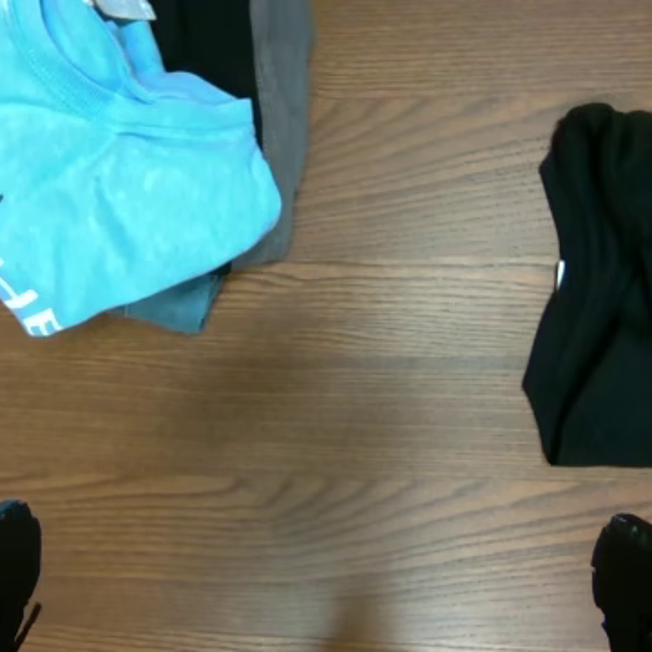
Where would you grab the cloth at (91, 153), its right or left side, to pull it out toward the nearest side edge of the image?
Left
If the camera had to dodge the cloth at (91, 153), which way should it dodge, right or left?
Right
